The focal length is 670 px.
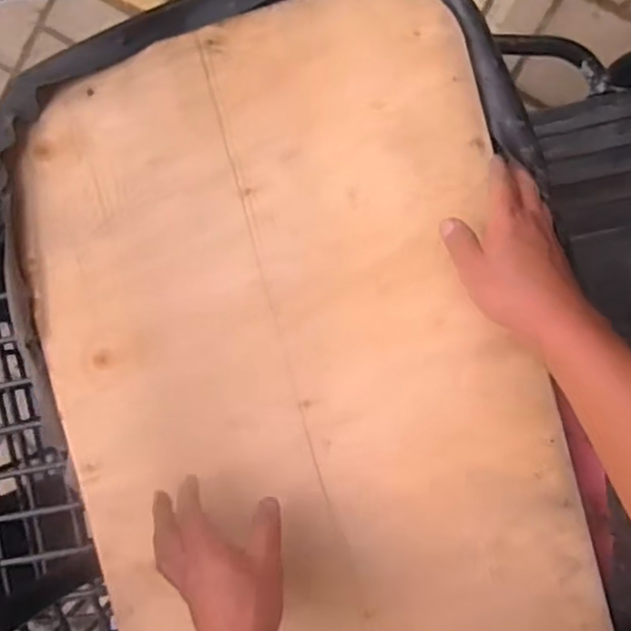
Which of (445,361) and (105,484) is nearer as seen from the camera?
(445,361)

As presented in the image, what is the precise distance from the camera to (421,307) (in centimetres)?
54.6

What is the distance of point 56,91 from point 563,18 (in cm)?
85.8

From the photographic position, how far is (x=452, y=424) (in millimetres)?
553

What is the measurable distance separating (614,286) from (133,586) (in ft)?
2.372

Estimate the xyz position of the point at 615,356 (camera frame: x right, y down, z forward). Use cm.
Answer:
(18.6, 2.4, 39.6)

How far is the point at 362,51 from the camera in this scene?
1.756ft

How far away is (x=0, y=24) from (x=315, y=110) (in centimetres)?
101.9

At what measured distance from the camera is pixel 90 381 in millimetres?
608

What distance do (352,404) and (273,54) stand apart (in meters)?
0.299

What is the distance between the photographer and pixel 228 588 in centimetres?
48.1

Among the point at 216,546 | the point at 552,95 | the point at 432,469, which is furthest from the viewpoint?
the point at 552,95

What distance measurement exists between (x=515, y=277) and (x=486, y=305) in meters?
0.028

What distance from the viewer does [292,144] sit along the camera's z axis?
55.3cm

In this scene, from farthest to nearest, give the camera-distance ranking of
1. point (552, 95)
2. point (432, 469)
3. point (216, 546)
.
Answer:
point (552, 95) → point (432, 469) → point (216, 546)

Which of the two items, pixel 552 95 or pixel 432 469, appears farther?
pixel 552 95

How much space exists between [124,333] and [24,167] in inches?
6.61

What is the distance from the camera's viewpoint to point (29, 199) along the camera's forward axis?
60.7 centimetres

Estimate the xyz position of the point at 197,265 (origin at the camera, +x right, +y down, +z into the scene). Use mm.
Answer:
(-98, -44, 583)

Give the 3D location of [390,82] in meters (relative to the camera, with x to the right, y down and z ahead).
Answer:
(0.064, -0.191, 0.535)

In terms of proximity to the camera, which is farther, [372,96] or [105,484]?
[105,484]

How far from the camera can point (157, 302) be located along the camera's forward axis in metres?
0.594

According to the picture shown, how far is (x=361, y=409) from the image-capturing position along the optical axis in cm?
56.5
